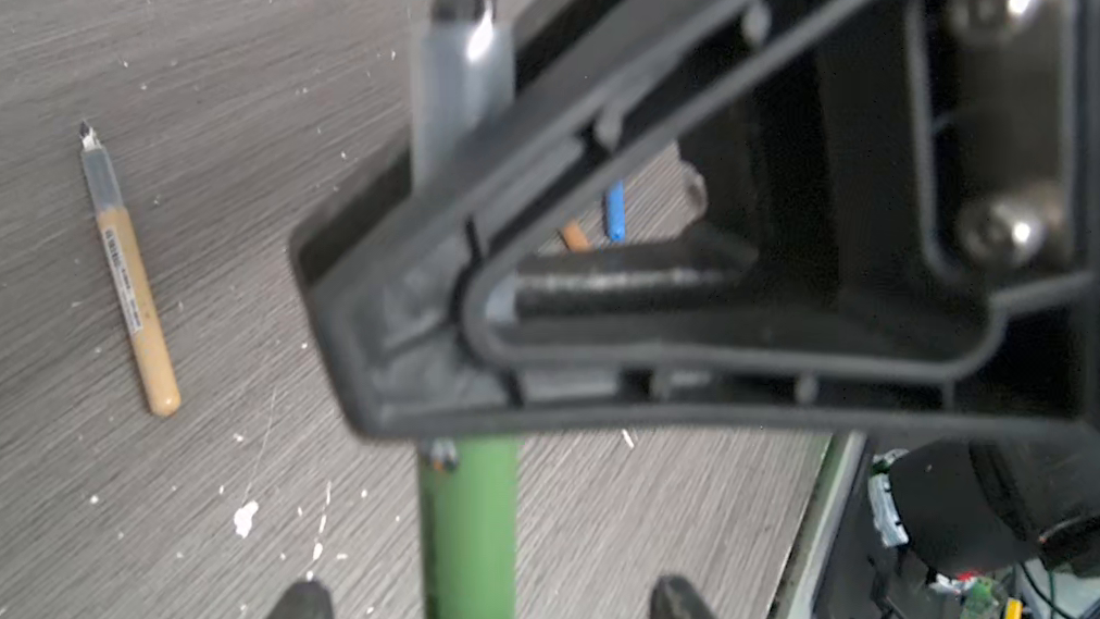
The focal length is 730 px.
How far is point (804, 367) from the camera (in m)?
0.073
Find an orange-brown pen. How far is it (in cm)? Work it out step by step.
Location: (111, 215)
Endpoints: (85, 123), (169, 414)
Size in the image = sqrt((169 - 85)**2 + (414 - 123)**2) = 303 px
Actual size ~ 12.5 cm
Distance from the camera = focal length * actual size / size in the image = 730 * 12.5 / 303 = 30.1 cm
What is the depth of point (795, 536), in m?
0.376
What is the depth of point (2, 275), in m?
0.267
